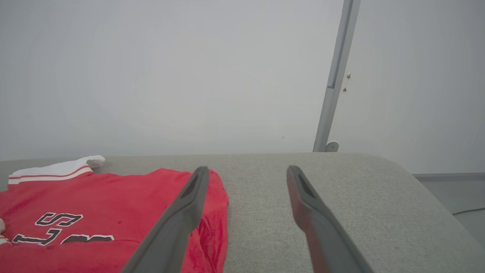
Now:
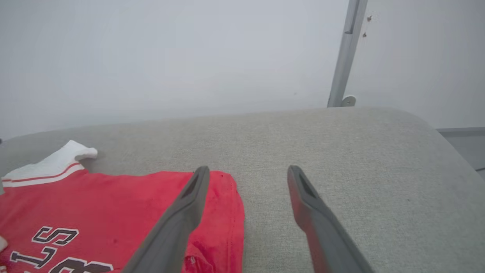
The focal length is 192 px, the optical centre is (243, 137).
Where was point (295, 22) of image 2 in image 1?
[284, 75]
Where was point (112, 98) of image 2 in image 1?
[101, 129]
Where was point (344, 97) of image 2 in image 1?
[328, 142]
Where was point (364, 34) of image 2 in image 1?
[345, 89]
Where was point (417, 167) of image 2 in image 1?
[401, 216]
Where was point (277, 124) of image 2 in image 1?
[267, 167]
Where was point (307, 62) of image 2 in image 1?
[294, 109]
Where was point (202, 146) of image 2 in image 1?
hidden
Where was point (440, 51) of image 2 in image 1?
[411, 107]
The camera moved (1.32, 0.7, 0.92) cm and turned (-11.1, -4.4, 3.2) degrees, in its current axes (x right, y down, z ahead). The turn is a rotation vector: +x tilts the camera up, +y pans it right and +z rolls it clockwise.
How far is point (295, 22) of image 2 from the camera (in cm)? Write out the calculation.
In image 1: (284, 75)
Lens distortion: small
Without the rotation = (284, 75) rotated by (11.1, 4.4, -3.2) degrees = (299, 26)
Shift in x = 299 - 295 = 4 px, too small to triangulate
Depth by eye ≈ 47.2 cm
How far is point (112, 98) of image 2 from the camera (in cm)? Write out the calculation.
In image 1: (101, 129)
Lens distortion: small
Without the rotation = (101, 129) rotated by (11.1, 4.4, -3.2) degrees = (119, 100)
Shift in x = 119 - 112 = 7 px, too small to triangulate
Depth by eye ≈ 58.8 cm
